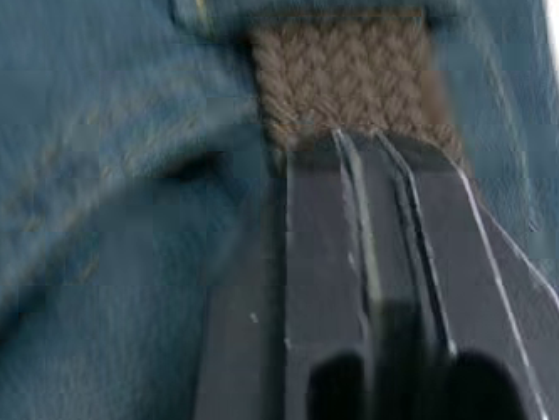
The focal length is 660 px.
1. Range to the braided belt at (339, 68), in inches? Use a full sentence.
The braided belt at (339, 68) is at a depth of 3.9 inches.
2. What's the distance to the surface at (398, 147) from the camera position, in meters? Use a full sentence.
The range from the camera to the surface at (398, 147) is 0.080 meters.
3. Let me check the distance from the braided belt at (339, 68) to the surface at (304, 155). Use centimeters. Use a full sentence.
Going straight from the braided belt at (339, 68) to the surface at (304, 155) covers 2.7 centimeters.
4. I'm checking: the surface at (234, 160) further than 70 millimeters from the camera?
Yes.
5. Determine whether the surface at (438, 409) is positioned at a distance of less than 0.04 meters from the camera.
No.
